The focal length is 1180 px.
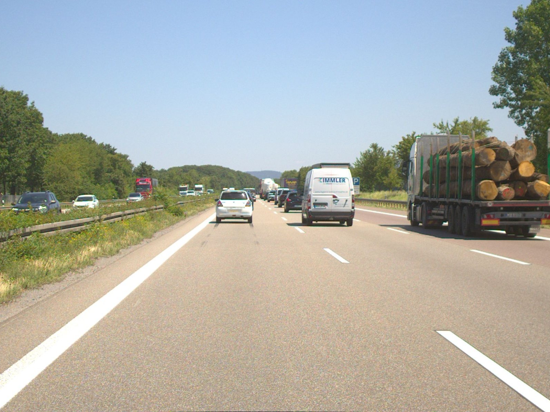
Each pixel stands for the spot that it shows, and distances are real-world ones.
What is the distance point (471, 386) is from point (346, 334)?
328 centimetres

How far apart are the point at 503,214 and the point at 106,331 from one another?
987 inches

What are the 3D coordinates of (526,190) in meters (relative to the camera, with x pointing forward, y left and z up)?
(36.28, -7.71, 0.47)

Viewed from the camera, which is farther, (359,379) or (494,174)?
(494,174)

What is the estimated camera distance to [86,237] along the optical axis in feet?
88.0

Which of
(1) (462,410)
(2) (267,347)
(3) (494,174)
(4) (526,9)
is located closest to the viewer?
(1) (462,410)

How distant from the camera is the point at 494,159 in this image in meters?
37.1

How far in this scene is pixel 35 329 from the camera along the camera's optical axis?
12.7 meters

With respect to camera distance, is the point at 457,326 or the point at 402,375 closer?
the point at 402,375

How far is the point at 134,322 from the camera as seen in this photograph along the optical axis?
1349 cm

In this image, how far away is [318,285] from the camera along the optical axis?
18.7m

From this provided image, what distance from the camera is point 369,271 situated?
2196 cm

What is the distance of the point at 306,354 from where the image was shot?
35.9 ft

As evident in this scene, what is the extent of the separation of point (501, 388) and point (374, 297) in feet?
24.8

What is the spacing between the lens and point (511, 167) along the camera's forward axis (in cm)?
3669

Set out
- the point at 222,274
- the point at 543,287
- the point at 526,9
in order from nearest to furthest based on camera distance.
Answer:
the point at 543,287
the point at 222,274
the point at 526,9

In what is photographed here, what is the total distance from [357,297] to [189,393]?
7981 mm

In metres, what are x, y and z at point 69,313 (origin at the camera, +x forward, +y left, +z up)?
(14.39, 2.51, -1.31)

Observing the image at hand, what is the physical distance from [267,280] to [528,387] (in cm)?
1056

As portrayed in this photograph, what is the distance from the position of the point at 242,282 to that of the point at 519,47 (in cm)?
5632

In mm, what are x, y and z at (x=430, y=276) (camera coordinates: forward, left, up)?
(20845, -2739, -1232)

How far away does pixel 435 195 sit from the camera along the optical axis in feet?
157

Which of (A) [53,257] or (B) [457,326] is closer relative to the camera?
(B) [457,326]
